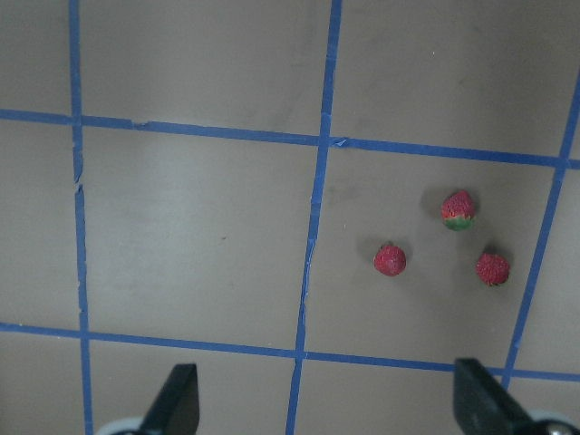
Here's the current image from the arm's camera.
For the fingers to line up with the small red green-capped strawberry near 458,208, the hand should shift 14 centimeters to the right.
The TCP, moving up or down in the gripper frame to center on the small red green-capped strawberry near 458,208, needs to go 4 centimeters up.
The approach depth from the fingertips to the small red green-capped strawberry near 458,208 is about 25 centimeters.
